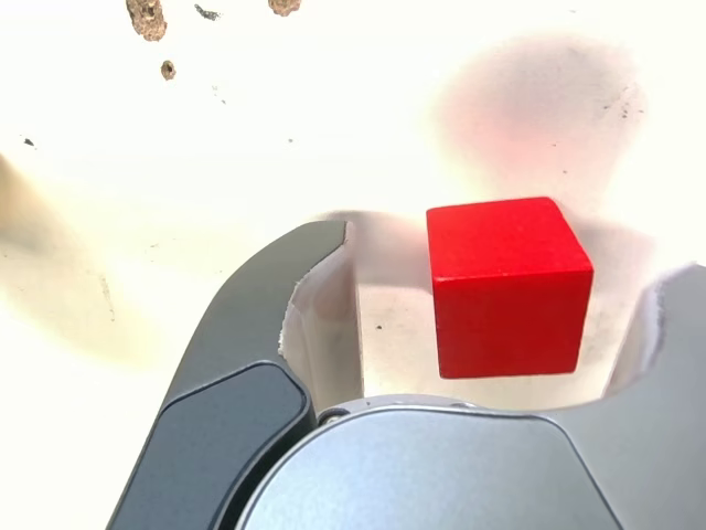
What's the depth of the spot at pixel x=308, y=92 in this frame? The spot at pixel x=308, y=92 has a depth from the camera of 12.7 cm.
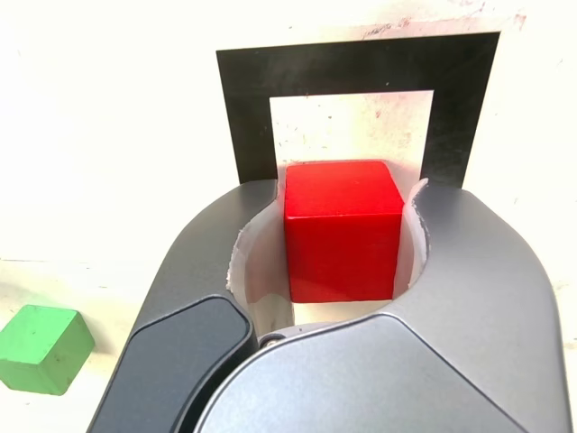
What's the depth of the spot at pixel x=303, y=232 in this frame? The spot at pixel x=303, y=232 has a depth from the camera of 11.1 cm.
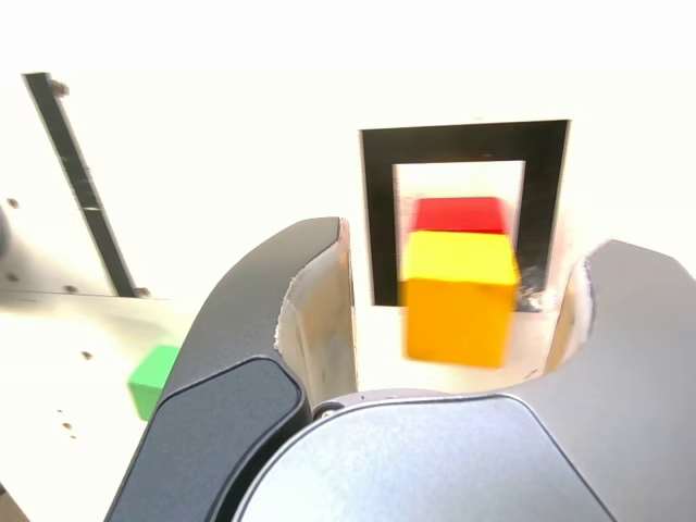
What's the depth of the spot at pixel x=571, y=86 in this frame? The spot at pixel x=571, y=86 has a depth from the camera of 18.4 cm.
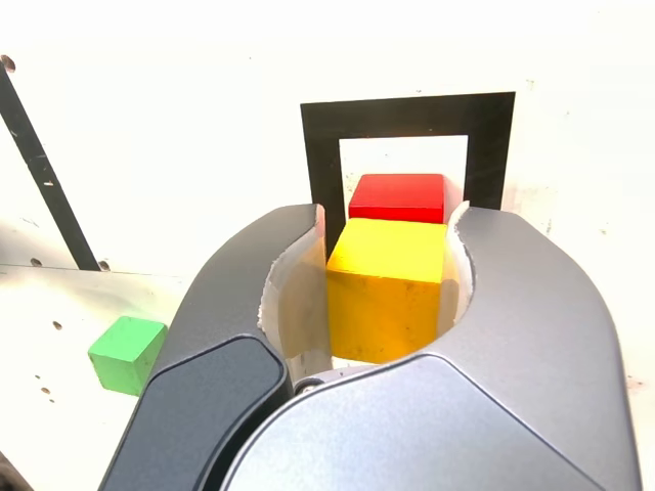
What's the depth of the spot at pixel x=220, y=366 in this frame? The spot at pixel x=220, y=366 has a depth from the camera of 7.0 cm.
